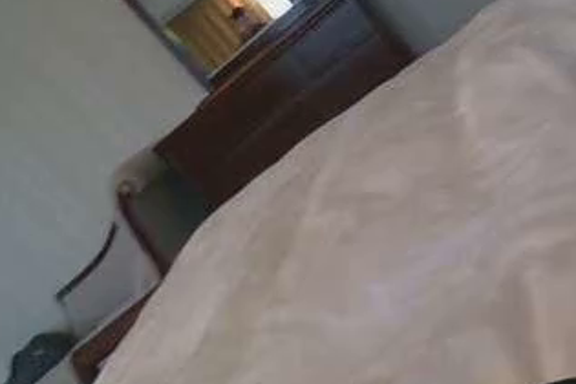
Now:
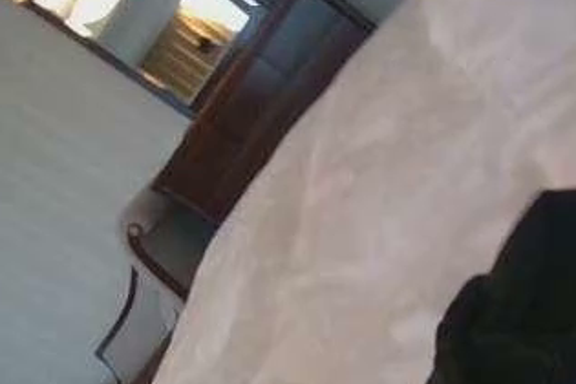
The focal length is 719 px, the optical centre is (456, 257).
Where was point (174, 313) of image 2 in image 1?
[146, 284]
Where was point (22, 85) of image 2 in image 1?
[52, 19]
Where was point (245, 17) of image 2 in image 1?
[284, 4]
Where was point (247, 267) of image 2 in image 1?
[232, 275]
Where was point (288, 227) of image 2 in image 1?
[280, 246]
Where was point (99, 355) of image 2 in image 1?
[59, 298]
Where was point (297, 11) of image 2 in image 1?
[336, 18]
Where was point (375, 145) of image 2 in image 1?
[382, 197]
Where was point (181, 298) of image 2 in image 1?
[158, 273]
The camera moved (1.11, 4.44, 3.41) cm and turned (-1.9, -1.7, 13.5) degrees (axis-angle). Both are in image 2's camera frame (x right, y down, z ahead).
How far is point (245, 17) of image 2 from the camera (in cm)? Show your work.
Match in image 1: (284, 4)
Lens distortion: small
Without the rotation = (284, 4) rotated by (1.9, 1.7, -13.5) degrees = (247, 24)
Disparity in y = 24 − 17 = 7 px, too small to triangulate
Depth ≈ 334.2 cm
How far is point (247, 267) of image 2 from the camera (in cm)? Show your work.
Match in image 1: (232, 275)
Lens distortion: small
Without the rotation = (232, 275) rotated by (1.9, 1.7, -13.5) degrees = (263, 300)
Disparity in y = 300 − 267 = 33 px
Pixels from centre = 300 − 257 = 43 px
Depth = (focal length × move down − pixels from centre × move ahead) ÷ disparity = (719 × 4.44 − 43 × 3.41) ÷ 33 = (3192.36 − 146.63) ÷ 33 = 3045.73 ÷ 33 = 92.3 cm
